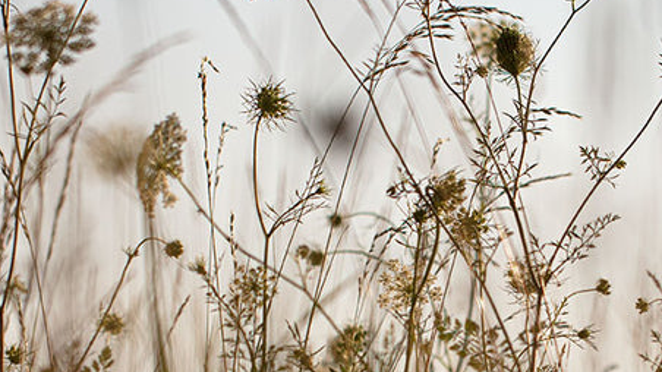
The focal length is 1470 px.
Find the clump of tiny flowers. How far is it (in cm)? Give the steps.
Pixel: (160, 161)
Endpoints: (150, 214), (172, 116)
Span in pixels = √((172 - 150)² + (214 - 116)²) = 100 px
True span ≈ 6.2 cm
Distance = focal length · true span / span in pixels = 1470 · 6.2 / 100 = 91.1 cm
